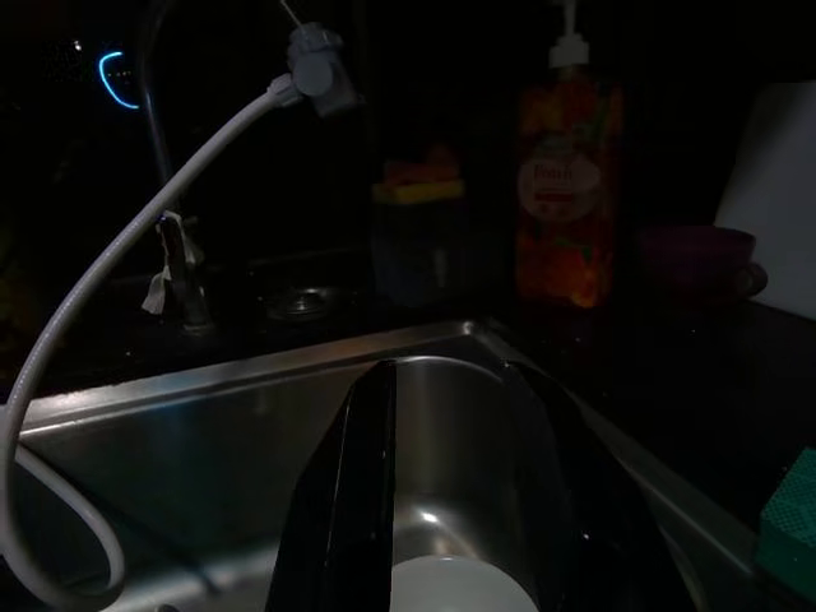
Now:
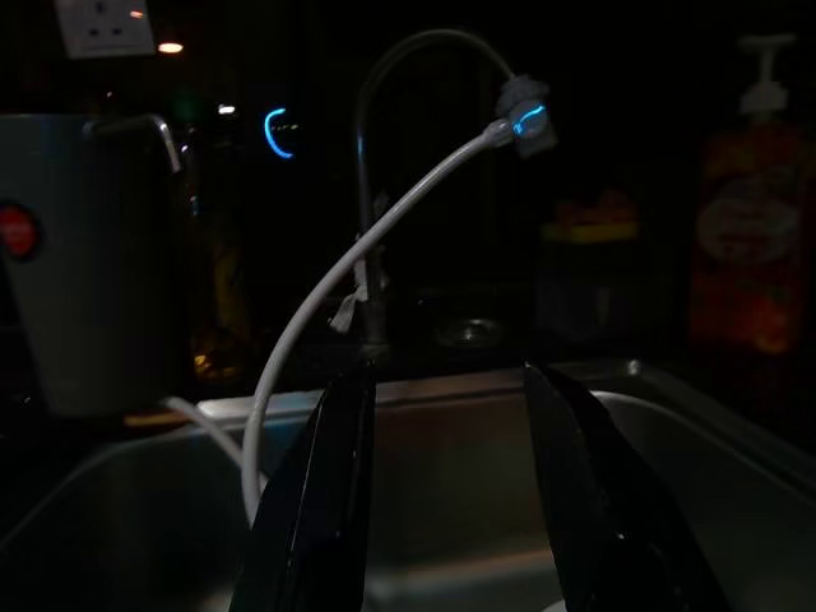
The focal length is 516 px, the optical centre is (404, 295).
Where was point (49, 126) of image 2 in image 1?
out of view
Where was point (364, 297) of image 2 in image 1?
[168, 276]
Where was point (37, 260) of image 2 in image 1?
out of view
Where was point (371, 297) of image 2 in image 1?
[175, 276]
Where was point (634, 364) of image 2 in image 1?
[467, 325]
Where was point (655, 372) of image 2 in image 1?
[485, 332]
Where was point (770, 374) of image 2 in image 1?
[580, 328]
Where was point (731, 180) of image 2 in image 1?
[542, 137]
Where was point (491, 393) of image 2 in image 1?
[319, 367]
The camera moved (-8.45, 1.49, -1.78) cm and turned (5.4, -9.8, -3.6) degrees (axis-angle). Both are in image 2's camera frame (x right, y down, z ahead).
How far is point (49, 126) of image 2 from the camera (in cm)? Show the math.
Match in image 1: out of view, so can't triangulate
Estimated depth ≈ 36.8 cm
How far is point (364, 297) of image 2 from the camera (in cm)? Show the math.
Match in image 1: (168, 276)
Lens distortion: small
Without the rotation = (168, 276) rotated by (-5.4, 9.8, 3.6) degrees = (268, 313)
Parallax in x = 268 - 364 = -96 px
Pixels from centre = 268 - 404 = -136 px
Depth = (focal length * move right - pixels from centre * move ahead) / parallax = (516 * (-8.45) - (-136) * (-1.78)) / (-96) = (-4360.2 - 242.08) / (-96) = -4602.28 / (-96) = 47.9 cm
